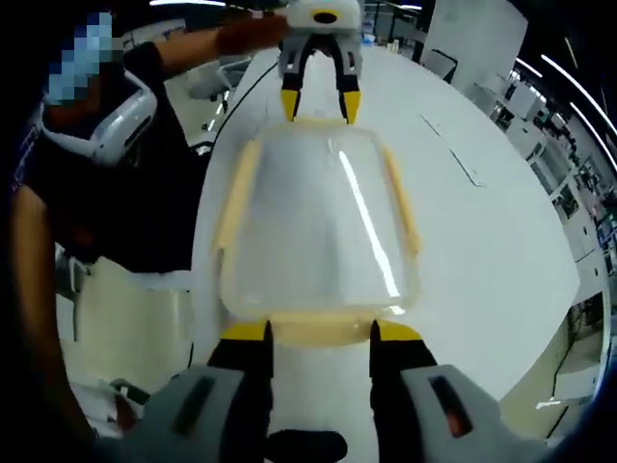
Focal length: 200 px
The distance between the camera and pixel <413, 121> comes out to 47.1 cm.
Of pixel <474, 203> and pixel <407, 97>, the more distant from the viewpoint is pixel <407, 97>.
As for pixel <349, 356> and pixel <461, 214>, the farther away is pixel <461, 214>.
In the real scene, pixel <461, 214> and pixel <349, 356> are separated by 32.1 cm, point to point.
Of pixel <225, 294> and pixel <208, 145>, the shallower in depth is pixel <225, 294>.
